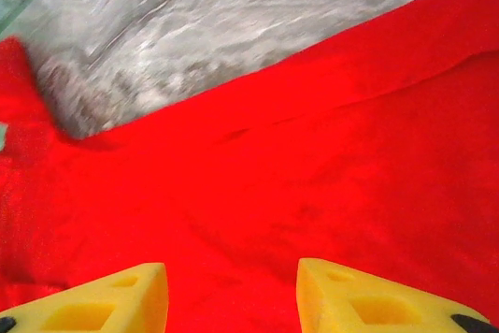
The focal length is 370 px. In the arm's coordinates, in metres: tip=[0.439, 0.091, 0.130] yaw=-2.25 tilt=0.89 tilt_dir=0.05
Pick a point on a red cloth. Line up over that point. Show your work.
Red cloth: at (369, 153)
Spot straight below the gripper: (375, 240)
Offset right in the image ~ 0.001 m
Offset up in the image ~ 0.042 m
Image right, in the arm's axes = (cos(yaw), sin(yaw)) = (cos(-2.25), sin(-2.25)) = (-0.628, -0.778)
Image up, in the arm's axes = (-sin(yaw), cos(yaw)) = (0.778, -0.628)
Move = offset right * image right + offset up * image up = 0.001 * (-0.628, -0.778) + 0.042 * (0.778, -0.628) = (0.032, -0.027) m
Goal = tip + move = (0.439, 0.091) + (0.032, -0.027) = (0.471, 0.064) m
Length of the move = sqrt(0.032**2 + (-0.027)**2) = 0.042 m
Already lined up (within 0.02 m)? 0.042 >= 0.02, so no
